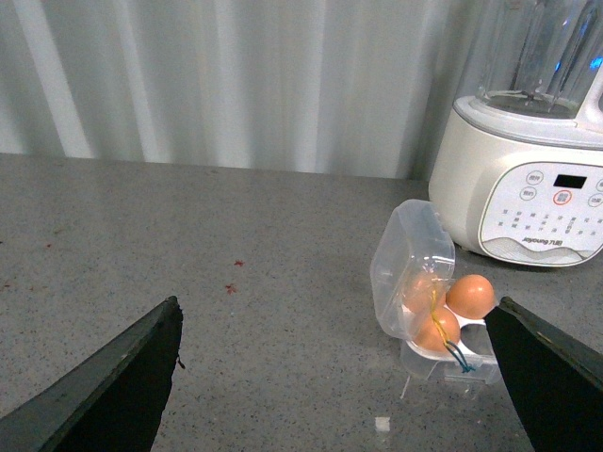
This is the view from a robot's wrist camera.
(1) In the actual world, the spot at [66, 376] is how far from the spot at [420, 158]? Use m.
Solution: roughly 0.694 m
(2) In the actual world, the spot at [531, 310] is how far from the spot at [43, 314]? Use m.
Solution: roughly 0.518 m
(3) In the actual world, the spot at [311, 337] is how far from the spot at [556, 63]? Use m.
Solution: roughly 0.439 m
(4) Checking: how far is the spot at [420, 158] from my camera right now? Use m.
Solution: roughly 0.691 m
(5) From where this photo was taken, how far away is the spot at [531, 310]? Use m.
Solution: roughly 0.420 m
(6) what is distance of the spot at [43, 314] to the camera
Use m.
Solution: roughly 0.370 m
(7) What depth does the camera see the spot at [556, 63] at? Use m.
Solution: roughly 0.454 m
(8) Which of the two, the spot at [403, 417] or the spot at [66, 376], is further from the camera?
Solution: the spot at [403, 417]
